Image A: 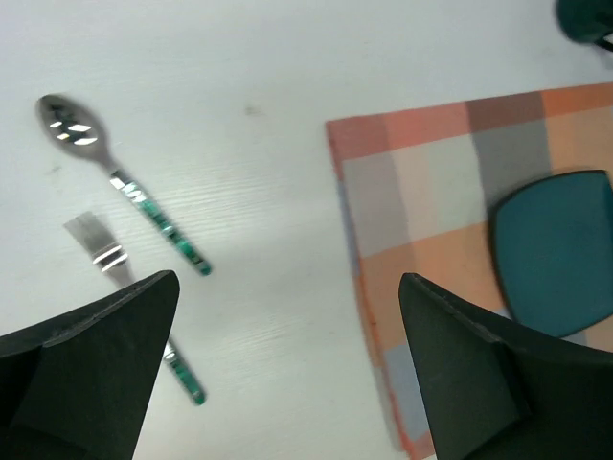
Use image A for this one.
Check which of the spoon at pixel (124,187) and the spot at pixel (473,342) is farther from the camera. spoon at pixel (124,187)
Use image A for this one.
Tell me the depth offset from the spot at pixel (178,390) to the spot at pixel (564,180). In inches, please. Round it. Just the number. 3
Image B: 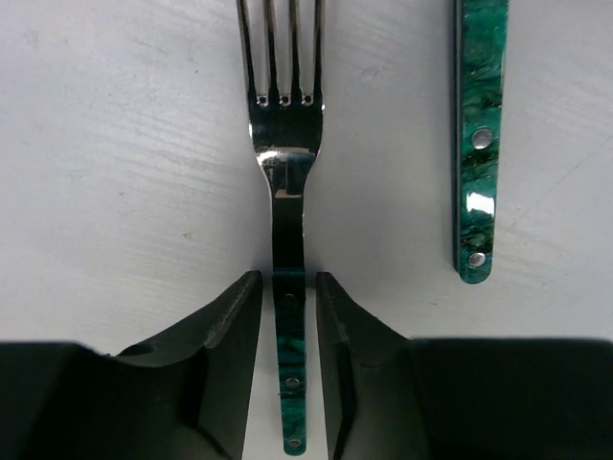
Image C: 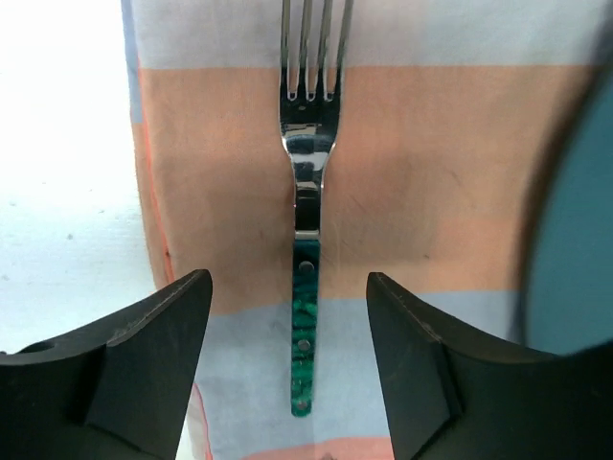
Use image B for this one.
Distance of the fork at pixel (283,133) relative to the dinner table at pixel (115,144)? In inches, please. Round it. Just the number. 2
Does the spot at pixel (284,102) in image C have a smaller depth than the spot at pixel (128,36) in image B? nope
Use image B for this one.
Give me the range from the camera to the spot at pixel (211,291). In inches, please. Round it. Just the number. 6
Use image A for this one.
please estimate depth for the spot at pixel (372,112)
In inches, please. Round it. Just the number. 16
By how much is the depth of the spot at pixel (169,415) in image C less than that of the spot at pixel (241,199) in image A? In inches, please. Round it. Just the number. 11
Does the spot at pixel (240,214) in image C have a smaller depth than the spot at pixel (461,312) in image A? nope
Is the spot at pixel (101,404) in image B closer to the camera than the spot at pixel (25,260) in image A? yep
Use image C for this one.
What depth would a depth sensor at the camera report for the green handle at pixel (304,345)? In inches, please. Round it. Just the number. 7
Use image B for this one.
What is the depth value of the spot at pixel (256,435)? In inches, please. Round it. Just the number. 8
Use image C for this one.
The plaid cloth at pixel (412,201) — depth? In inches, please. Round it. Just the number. 6
